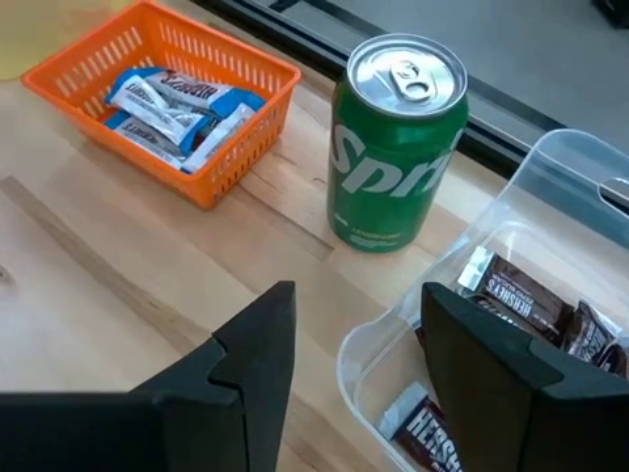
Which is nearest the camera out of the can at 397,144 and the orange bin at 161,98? The can
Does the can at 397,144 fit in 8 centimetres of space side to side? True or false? True
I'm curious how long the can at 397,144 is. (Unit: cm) 12.3 centimetres
